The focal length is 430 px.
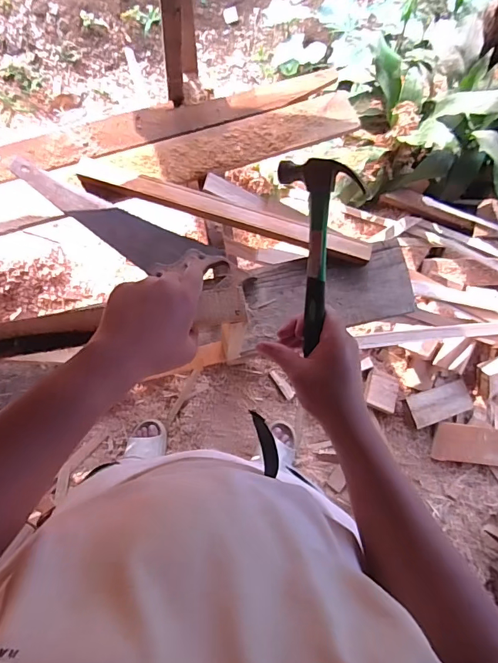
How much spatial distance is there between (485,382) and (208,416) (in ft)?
2.985

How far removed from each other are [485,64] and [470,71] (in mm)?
39

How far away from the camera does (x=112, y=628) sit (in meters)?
0.222

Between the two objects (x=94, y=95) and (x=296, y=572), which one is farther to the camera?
(x=94, y=95)

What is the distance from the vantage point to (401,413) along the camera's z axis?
1.390 meters

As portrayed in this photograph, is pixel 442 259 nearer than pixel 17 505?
No

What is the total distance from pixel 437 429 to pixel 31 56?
7.831ft

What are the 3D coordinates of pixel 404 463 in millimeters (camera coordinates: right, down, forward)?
(508, 431, 1410)

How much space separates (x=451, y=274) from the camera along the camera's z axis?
1395mm

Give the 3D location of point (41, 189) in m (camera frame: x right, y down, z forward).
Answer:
(-0.402, -0.275, 0.835)

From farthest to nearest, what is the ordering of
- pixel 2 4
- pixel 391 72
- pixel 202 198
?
pixel 2 4 > pixel 391 72 > pixel 202 198

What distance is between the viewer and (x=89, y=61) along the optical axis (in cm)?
212.4

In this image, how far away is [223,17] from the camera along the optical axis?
7.470ft

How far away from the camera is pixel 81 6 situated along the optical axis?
6.775 ft

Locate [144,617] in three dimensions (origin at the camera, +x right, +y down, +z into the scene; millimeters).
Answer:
(-56, 154, 232)

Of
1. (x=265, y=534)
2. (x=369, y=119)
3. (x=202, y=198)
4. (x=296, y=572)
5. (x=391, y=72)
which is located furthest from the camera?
(x=369, y=119)

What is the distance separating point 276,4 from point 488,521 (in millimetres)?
2631

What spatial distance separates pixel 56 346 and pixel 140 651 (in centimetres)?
33.8

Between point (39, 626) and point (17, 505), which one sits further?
point (17, 505)

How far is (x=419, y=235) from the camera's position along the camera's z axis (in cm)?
141.4

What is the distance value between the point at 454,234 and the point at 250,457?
1004 mm

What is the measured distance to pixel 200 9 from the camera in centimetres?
220.8

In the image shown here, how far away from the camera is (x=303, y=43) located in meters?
2.135
